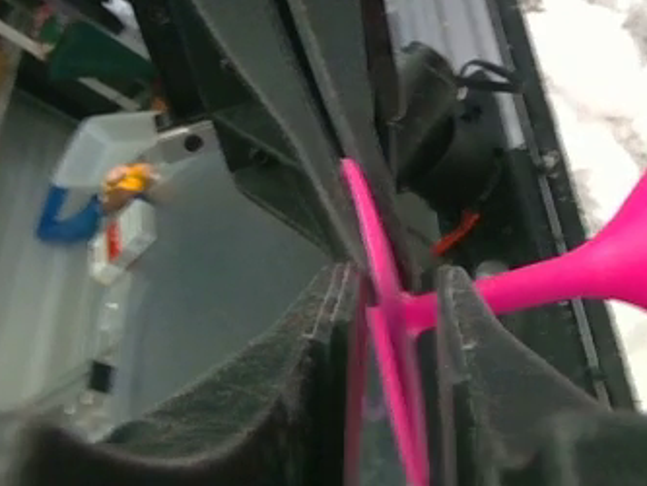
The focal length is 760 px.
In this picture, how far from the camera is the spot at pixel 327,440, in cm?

10.6 centimetres

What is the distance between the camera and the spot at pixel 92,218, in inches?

112.6 inches

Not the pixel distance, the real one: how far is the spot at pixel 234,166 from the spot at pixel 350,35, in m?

0.064 metres

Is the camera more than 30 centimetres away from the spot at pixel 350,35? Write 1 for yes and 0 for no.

0

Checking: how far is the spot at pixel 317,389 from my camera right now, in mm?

99 millimetres

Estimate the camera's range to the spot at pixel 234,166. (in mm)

237 millimetres

